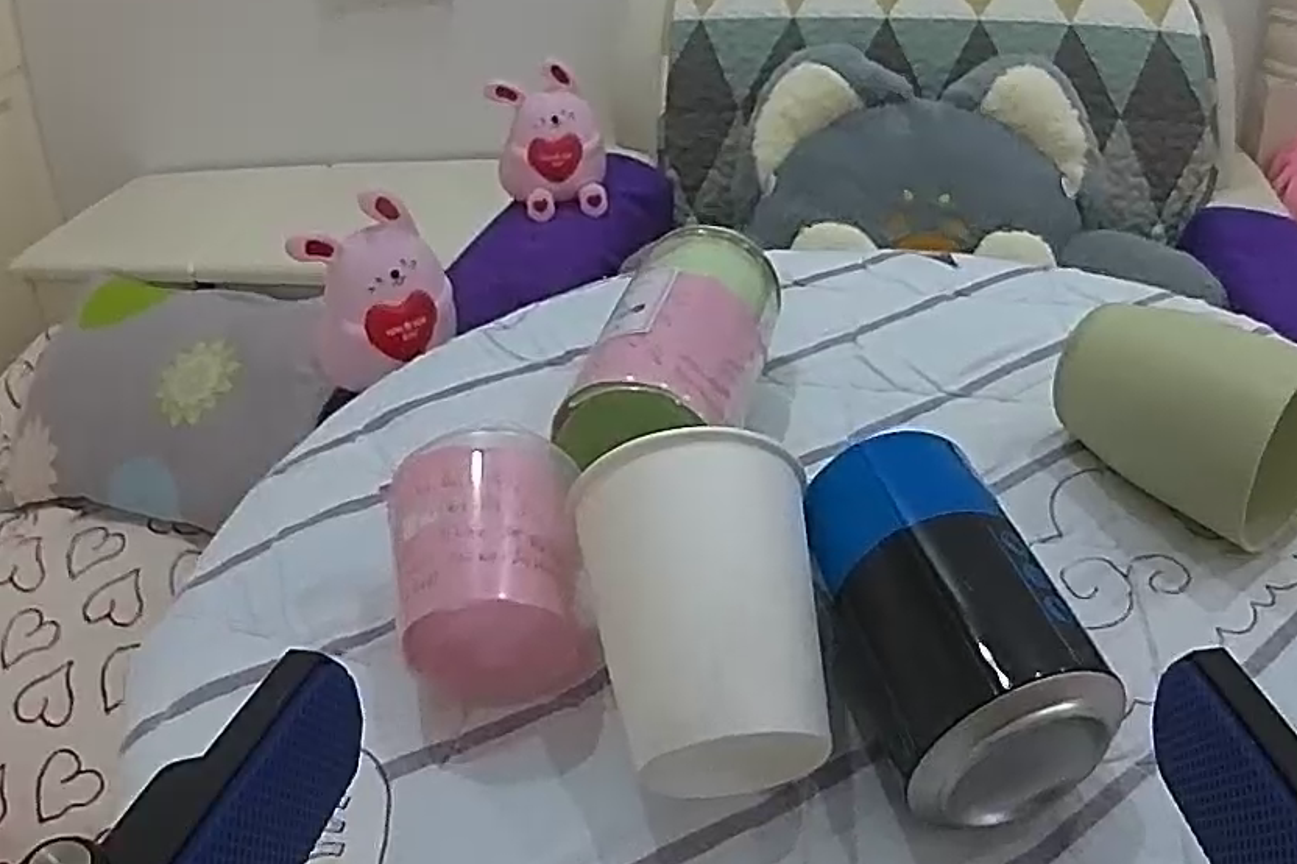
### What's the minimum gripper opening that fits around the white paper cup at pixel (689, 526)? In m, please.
0.059 m

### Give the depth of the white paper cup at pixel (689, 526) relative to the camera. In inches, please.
10.2 in

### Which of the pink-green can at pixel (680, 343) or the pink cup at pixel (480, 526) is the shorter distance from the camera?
the pink cup

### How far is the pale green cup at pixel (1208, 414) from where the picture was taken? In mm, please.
320 mm

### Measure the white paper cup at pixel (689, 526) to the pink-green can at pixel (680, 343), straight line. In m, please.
0.112 m

